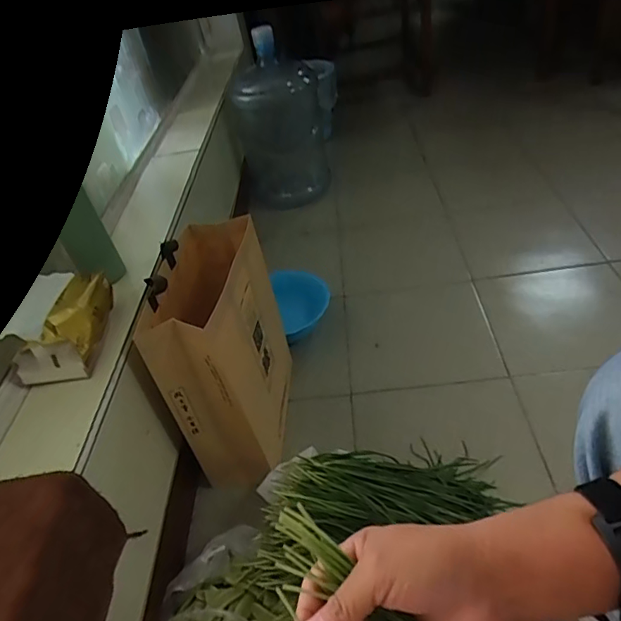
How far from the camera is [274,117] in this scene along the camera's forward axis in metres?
1.54

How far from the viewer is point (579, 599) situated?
0.27m

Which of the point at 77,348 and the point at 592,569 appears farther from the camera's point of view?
the point at 77,348

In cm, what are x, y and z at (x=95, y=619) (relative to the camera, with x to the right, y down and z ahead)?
(-22.3, 32.1, 53.3)

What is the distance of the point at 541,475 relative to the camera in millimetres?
821

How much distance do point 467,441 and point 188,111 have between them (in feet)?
4.16

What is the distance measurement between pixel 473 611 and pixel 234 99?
1.48 metres

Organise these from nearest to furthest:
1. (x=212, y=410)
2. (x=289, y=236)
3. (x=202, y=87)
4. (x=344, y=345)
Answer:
(x=212, y=410)
(x=344, y=345)
(x=289, y=236)
(x=202, y=87)

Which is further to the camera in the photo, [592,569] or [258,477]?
[258,477]

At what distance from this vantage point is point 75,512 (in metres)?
0.53

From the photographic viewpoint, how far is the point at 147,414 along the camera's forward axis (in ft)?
2.47

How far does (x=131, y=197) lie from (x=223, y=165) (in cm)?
39.9

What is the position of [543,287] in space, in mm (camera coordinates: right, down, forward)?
(521, -51, 1151)

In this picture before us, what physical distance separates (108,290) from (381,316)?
62.7 centimetres

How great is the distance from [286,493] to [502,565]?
0.46 meters

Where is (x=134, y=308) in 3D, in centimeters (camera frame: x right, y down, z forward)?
(-25.6, -0.4, 74.6)

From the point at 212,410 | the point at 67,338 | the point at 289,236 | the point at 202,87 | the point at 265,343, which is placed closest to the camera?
the point at 67,338

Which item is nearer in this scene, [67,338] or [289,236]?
[67,338]

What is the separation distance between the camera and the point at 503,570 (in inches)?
10.80

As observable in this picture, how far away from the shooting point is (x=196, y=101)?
1.63 meters

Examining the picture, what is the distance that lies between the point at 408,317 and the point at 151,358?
2.115 ft

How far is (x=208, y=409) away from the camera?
77.3 cm

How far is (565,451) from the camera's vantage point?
81.5cm
